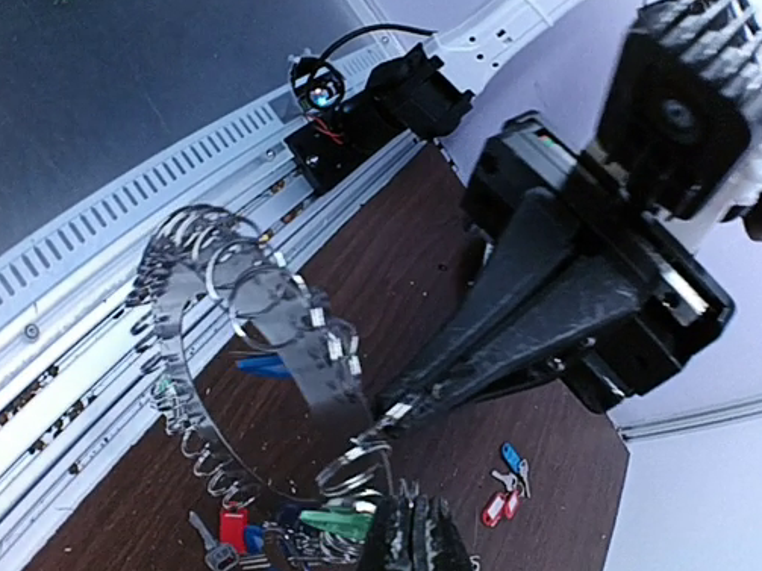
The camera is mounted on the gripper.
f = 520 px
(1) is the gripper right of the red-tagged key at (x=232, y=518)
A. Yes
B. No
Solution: A. Yes
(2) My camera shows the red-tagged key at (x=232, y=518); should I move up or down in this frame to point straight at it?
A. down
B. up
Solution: A. down
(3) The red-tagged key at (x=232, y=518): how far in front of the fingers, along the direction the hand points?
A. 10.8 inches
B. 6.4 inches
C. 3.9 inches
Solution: B. 6.4 inches
